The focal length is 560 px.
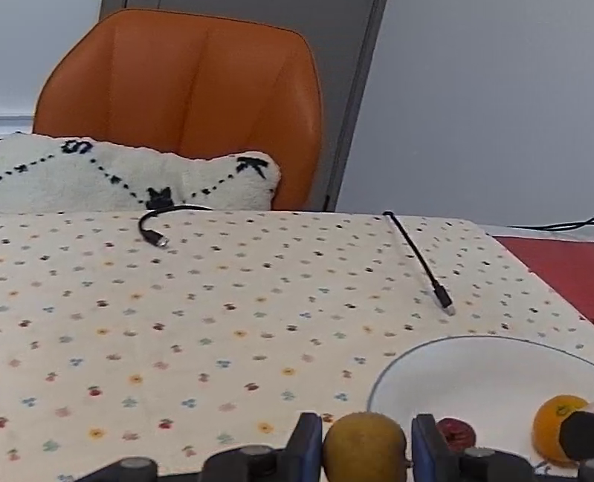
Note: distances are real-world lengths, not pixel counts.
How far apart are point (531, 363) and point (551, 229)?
17.70 inches

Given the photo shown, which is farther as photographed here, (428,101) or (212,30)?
(428,101)

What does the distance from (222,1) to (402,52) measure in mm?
576

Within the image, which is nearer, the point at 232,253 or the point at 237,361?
the point at 237,361

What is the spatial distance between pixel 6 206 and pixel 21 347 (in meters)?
0.519

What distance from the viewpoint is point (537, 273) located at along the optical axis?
542 millimetres

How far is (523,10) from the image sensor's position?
1.160 metres

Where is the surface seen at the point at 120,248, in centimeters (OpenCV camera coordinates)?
(-14.3, 0.4, 43.1)

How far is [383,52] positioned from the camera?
174.8 cm

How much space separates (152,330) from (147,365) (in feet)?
0.115

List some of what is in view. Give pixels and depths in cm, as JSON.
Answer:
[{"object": "chair", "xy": [183, 96], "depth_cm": 90.4}, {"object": "table", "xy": [78, 320], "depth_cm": 33.6}, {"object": "kiwi", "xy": [366, 457], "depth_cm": 12.6}, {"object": "plate", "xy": [494, 372], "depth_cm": 31.7}]

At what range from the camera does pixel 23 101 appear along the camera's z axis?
1.485 metres

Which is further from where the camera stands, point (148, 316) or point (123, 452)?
point (148, 316)

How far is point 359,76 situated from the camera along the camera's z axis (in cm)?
184.3

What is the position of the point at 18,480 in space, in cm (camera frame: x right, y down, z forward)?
(-13.3, 10.5, 21.6)

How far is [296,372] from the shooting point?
32.7 cm

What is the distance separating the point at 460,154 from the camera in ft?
4.550

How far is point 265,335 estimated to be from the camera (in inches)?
14.17
